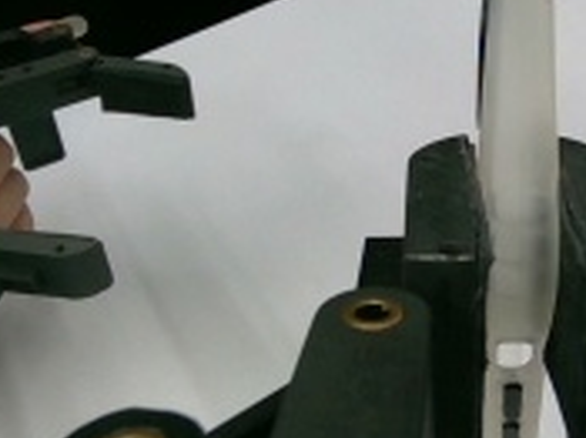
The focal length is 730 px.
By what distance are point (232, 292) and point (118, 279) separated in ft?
0.212

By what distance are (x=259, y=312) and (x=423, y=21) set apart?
26.0 centimetres

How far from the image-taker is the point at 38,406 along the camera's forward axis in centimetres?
35.9

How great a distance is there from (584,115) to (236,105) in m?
0.224

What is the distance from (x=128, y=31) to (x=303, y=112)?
0.784 m

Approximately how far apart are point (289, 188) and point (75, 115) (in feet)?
0.615

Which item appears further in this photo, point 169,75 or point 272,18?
point 272,18

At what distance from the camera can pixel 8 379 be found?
374 mm

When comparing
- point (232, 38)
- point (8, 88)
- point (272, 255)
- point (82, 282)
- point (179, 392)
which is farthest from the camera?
point (232, 38)

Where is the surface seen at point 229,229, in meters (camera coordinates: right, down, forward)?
(-0.032, 0.005, 0.408)

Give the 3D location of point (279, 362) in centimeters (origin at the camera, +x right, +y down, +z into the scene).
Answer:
(-0.4, 6.3, 33.8)

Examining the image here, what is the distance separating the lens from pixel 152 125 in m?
0.496

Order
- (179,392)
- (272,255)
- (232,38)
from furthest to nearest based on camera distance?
(232,38), (272,255), (179,392)

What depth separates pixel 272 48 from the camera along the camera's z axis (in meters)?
0.528

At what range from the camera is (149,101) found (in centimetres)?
32.6

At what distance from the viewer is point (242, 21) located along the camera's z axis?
0.568 m

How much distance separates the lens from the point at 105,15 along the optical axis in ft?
3.740

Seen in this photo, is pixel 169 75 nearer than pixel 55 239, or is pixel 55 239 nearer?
pixel 55 239

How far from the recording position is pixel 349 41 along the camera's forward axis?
51.2cm

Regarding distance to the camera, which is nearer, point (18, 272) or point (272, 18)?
point (18, 272)

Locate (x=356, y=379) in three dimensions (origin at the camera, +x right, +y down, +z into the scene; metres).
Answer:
(0.006, 0.013, 0.062)

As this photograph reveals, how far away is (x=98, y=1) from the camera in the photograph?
112.6 cm

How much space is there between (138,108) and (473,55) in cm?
23.6
